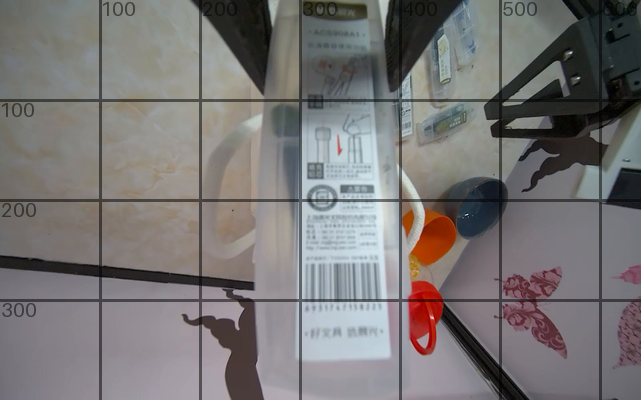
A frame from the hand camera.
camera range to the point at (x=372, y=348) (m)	0.060
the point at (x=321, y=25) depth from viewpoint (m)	0.082
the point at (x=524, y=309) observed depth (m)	0.556
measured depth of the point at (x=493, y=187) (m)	0.532
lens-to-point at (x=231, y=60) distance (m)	0.336
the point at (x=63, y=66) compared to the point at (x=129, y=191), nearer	point at (x=63, y=66)
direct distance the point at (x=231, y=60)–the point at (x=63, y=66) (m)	0.207
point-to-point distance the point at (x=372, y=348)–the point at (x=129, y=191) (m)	0.459
